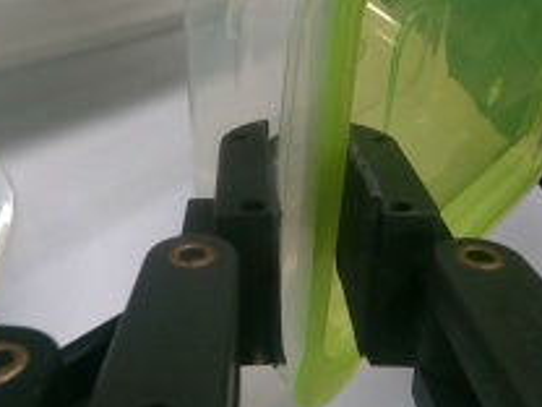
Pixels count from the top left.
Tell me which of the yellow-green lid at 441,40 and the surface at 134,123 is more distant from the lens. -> the surface at 134,123
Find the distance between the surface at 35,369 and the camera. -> about 5.9 cm
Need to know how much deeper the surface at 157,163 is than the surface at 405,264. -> about 22.8 cm
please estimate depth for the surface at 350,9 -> about 9.0 cm
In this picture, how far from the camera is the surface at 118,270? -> about 27.3 cm
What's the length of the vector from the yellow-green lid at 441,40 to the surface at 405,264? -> about 10.7 cm
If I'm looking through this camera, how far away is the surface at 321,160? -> about 9.9 cm
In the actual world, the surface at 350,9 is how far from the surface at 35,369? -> about 6.9 cm
